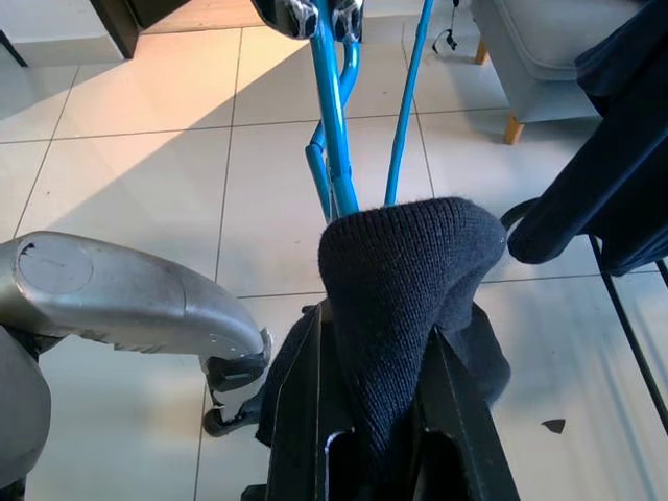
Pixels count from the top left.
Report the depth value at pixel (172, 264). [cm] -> approximately 42.0 cm
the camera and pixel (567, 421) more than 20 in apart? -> yes
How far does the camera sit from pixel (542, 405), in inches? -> approximately 31.6 in
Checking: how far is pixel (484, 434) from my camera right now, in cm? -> approximately 6.4 cm
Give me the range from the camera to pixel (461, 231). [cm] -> approximately 7.2 cm
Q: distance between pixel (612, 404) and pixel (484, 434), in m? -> approximately 0.924 m
